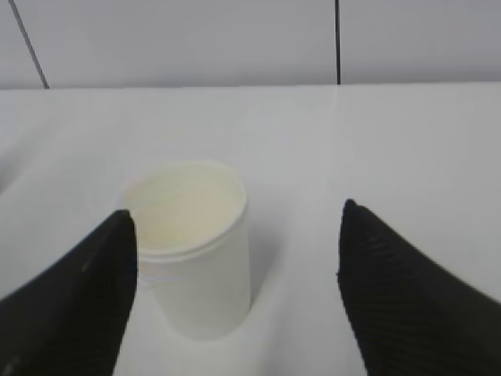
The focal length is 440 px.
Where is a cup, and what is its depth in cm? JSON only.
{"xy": [191, 250], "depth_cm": 20.8}
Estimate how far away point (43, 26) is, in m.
0.573
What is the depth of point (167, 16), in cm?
51.9
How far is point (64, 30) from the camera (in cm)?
56.8
